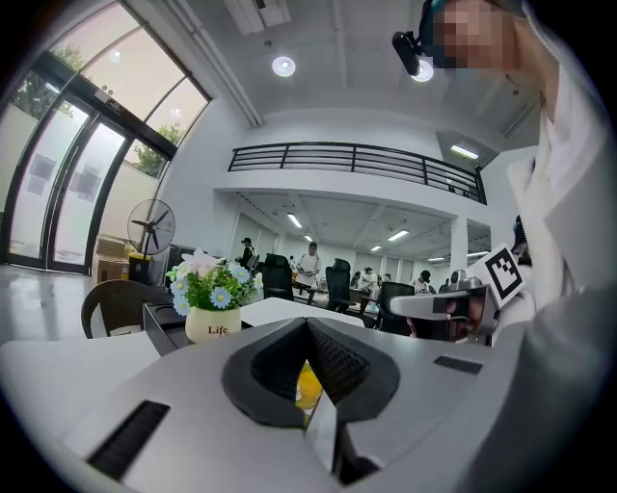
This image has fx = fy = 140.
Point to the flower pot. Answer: (213, 323)
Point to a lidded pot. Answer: I can't see the lidded pot here.
